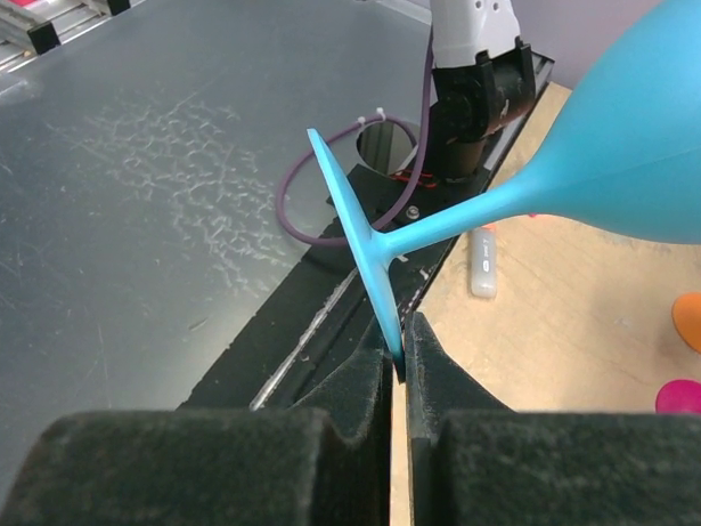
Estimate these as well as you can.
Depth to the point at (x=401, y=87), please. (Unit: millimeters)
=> 619 mm
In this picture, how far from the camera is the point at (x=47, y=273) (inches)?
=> 17.2 in
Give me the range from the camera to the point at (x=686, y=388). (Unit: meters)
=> 0.411 m
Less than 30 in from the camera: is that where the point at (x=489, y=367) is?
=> yes
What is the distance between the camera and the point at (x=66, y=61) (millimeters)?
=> 598 mm
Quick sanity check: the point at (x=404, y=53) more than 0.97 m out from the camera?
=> no
